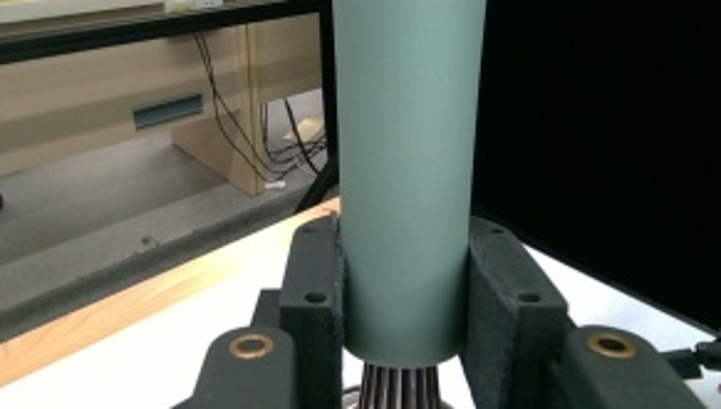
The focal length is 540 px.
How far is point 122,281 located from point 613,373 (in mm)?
1578

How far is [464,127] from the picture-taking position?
9.2 cm

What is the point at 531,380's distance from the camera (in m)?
0.081

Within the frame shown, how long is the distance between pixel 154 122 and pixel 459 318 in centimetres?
154.3

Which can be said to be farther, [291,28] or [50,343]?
[291,28]

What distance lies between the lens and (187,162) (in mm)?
2079

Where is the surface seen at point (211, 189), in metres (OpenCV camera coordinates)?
(-0.531, -0.052, 1.906)

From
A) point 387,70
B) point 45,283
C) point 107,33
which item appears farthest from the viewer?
point 45,283

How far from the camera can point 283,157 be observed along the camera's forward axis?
203.4 cm

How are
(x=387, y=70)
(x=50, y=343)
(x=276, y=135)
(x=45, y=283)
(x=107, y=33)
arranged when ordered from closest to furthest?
(x=387, y=70)
(x=50, y=343)
(x=107, y=33)
(x=45, y=283)
(x=276, y=135)

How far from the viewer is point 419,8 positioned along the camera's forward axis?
0.083 meters

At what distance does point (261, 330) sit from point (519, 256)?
0.047m

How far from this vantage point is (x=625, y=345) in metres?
0.073

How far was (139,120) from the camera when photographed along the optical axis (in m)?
1.471

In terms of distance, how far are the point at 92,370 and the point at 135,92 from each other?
114.4cm

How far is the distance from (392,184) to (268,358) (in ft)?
0.118

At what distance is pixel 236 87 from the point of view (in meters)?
1.640

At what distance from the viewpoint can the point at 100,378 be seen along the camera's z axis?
0.432 meters

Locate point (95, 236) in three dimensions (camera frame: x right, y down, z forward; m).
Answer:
(-0.822, 0.100, 1.633)

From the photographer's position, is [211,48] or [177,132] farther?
[177,132]

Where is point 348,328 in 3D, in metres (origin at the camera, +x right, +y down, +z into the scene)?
(-0.002, 0.024, 0.105)

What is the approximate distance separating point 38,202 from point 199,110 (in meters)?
0.707

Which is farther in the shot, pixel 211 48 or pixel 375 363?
pixel 211 48
